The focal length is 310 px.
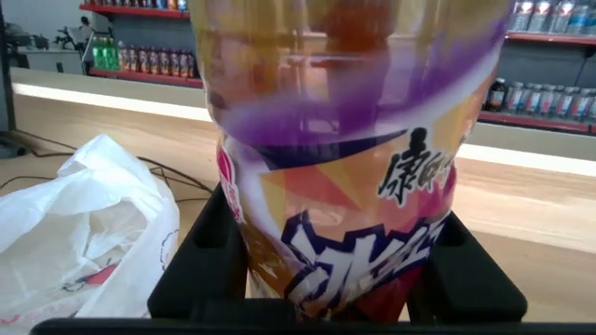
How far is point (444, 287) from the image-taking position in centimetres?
6.8

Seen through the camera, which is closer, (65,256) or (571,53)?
(65,256)

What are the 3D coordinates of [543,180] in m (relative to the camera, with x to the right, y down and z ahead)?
(0.327, 0.018, 0.402)

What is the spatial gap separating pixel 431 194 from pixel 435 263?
2.0 cm

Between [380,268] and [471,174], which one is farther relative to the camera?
[471,174]

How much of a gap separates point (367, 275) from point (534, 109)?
1.863 metres

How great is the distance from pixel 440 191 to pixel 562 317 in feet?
1.311

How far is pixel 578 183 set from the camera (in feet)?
1.282

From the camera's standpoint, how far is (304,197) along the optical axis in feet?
0.205

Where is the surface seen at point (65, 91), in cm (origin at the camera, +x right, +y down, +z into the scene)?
(-38.2, -12.6, 49.3)

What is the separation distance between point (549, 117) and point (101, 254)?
1.900 m

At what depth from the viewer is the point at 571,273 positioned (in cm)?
39.2

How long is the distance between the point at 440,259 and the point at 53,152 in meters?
0.799

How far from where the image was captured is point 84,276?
336 millimetres

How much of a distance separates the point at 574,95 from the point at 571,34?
10.84 inches

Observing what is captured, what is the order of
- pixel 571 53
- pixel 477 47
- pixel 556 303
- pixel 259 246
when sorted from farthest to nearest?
pixel 571 53
pixel 556 303
pixel 259 246
pixel 477 47

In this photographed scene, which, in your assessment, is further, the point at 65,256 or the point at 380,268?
the point at 65,256

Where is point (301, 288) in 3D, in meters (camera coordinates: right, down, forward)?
(0.001, 0.031, 0.076)

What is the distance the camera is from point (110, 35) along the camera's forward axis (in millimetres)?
1841

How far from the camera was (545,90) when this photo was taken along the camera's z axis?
1451 millimetres

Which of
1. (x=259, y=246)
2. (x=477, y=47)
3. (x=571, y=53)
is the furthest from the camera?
(x=571, y=53)

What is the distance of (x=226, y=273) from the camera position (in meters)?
0.071

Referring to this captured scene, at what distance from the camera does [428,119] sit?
57mm
